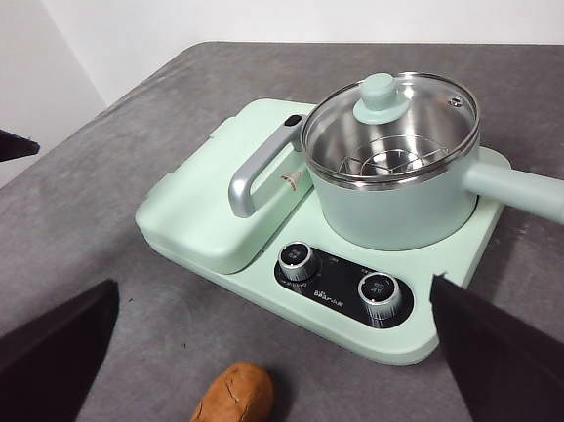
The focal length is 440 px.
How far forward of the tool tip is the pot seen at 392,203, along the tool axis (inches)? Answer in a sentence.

In the pointing direction, the distance still to close between the jaws and the pot seen at 392,203 is 9.1 in.

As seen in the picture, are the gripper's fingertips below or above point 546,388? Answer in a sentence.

In the picture, the gripper's fingertips are above point 546,388.

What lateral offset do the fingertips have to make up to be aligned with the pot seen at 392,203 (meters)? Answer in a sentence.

The side-to-side move that centers the gripper on the pot seen at 392,203 is 0.098 m to the right.

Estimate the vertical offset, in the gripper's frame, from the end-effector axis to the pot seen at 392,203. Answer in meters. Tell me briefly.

Move the gripper 0.073 m down.

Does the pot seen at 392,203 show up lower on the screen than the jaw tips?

No.

